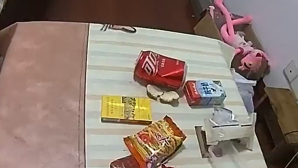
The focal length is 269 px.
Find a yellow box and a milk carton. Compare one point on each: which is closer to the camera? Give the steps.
Yellow box: at (126, 108), depth ≈ 52.6 cm
Milk carton: at (204, 93), depth ≈ 59.5 cm
Depths: 52.6 < 59.5
Closer: yellow box
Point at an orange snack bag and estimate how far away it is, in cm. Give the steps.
Position in the image: (154, 143)
Edge pixels: (145, 127), (168, 159)
Span in the image = sqrt((168 - 145)^2 + (159 - 127)^2) = 39 px
Actual span ≈ 7.6 cm
Distance = focal length * actual span / span in the image = 269 * 7.6 / 39 = 52.4 cm
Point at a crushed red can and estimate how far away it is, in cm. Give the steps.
Position in the image: (160, 70)
Edge pixels: (135, 65), (185, 75)
Span in the image = sqrt((185 - 135)^2 + (75 - 65)^2) = 51 px
Actual span ≈ 11.1 cm
Distance = focal length * actual span / span in the image = 269 * 11.1 / 51 = 58.5 cm
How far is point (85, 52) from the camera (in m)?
0.585
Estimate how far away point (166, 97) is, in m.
0.581
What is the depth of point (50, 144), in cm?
43.9
